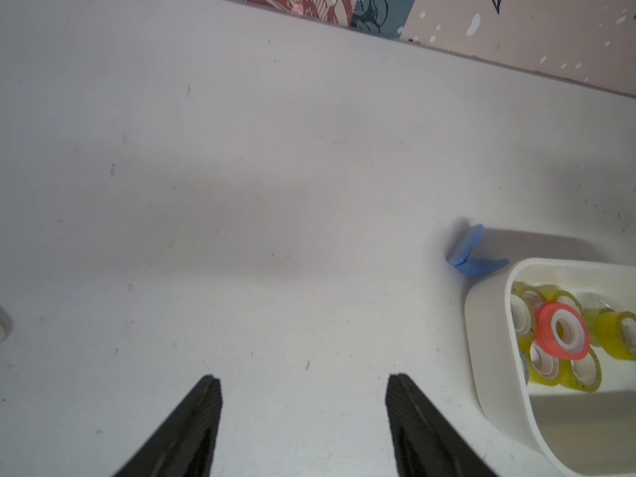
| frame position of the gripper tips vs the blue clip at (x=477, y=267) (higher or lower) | lower |
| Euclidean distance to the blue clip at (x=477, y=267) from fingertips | 27.0 cm |
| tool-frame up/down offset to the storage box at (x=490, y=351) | 11.2 cm down |
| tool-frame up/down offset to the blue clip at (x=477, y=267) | 7.4 cm down |
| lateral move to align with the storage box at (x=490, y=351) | 16.8 cm right |
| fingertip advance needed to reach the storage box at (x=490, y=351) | 11.0 cm |
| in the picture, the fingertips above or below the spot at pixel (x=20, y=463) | above |
